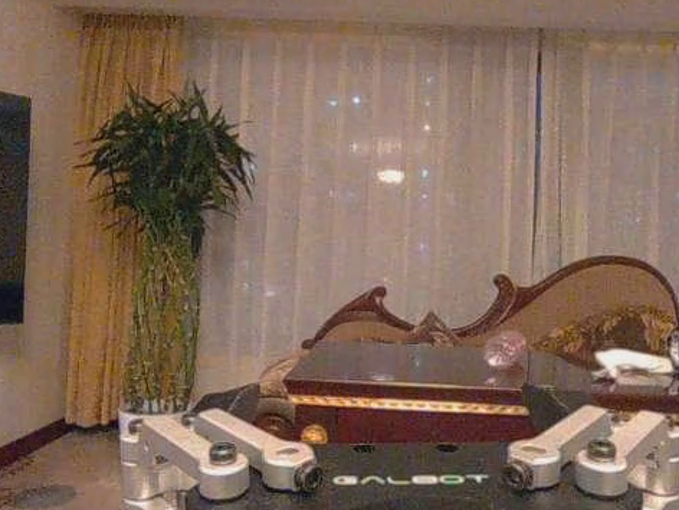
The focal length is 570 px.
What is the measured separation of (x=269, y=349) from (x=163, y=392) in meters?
0.787

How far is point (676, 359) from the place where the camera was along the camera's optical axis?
1.105 metres

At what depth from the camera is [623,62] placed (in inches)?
126.80

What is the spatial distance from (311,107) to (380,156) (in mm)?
492

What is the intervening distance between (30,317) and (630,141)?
339.4 cm

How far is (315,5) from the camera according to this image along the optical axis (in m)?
2.942

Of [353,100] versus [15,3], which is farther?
[353,100]

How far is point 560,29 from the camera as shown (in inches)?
127.17

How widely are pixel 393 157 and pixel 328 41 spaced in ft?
2.554

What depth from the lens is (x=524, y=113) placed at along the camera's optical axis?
3215mm

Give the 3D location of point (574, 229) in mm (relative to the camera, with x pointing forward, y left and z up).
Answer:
(3208, -1354, 144)

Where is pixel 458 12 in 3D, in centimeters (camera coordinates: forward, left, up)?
(294.7, -62.1, 126.5)

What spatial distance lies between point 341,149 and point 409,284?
869mm

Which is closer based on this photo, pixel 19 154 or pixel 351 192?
pixel 19 154

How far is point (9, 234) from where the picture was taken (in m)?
2.405

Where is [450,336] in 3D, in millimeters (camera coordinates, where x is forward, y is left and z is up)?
(2279, -453, -330)

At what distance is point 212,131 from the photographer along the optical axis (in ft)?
7.831

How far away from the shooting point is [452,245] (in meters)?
3.223

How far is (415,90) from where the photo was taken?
10.700 ft

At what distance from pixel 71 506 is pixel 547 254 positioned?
266.2cm

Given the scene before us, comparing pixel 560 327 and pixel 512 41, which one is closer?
pixel 560 327
